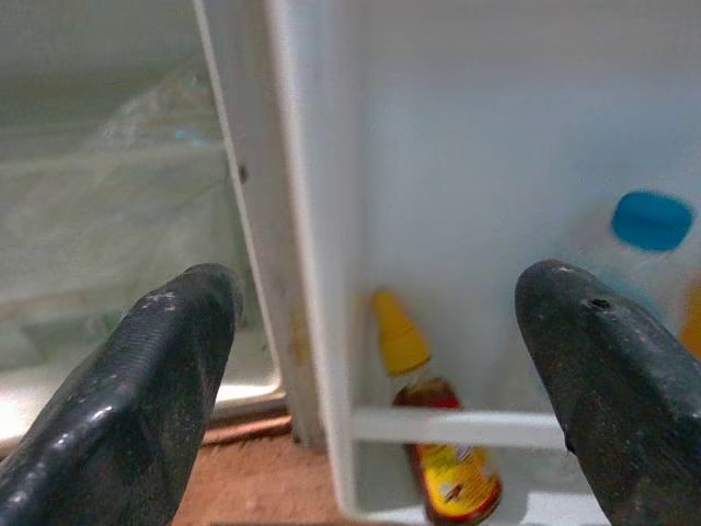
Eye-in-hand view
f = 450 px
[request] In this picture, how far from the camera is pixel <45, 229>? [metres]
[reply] 0.372
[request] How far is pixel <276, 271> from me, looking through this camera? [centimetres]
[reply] 28.8
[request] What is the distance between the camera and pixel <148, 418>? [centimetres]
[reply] 6.0
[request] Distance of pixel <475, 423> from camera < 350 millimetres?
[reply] yes
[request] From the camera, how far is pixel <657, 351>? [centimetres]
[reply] 6.3
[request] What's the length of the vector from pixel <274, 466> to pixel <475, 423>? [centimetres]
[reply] 25.6
